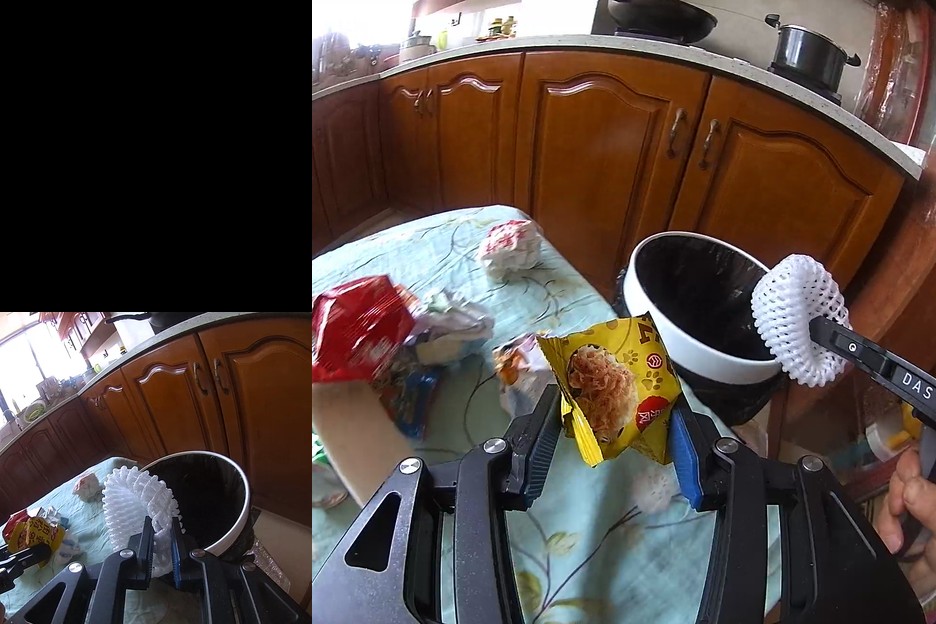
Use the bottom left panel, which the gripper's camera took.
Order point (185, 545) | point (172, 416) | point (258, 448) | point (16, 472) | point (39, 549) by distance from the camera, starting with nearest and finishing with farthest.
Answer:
point (185, 545)
point (39, 549)
point (258, 448)
point (172, 416)
point (16, 472)

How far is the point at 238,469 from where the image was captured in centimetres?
21.1

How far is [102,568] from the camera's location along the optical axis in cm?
6.3

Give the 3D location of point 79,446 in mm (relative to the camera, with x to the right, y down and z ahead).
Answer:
(-728, -214, 1483)

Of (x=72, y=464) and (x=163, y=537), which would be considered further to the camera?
(x=72, y=464)

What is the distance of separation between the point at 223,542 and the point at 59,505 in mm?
410

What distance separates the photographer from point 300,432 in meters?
0.310

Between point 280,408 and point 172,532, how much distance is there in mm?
429

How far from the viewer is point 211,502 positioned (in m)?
0.297

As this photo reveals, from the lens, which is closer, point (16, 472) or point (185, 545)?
point (185, 545)

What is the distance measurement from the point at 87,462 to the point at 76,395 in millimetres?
670

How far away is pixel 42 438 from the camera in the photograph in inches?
48.73

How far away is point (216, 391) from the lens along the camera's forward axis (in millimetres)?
448

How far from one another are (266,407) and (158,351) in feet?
1.290

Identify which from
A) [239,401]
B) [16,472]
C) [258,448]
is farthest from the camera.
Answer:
[16,472]

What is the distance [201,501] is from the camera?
12.10 inches

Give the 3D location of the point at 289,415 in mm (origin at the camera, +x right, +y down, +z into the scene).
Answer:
(340, -143, 312)

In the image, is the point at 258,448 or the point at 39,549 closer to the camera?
the point at 39,549

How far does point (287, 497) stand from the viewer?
1.477ft

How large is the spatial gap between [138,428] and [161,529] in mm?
877

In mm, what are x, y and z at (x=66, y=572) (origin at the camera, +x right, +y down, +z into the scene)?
(-42, 47, 57)

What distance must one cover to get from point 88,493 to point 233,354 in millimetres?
486

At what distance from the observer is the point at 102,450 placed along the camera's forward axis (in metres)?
1.644
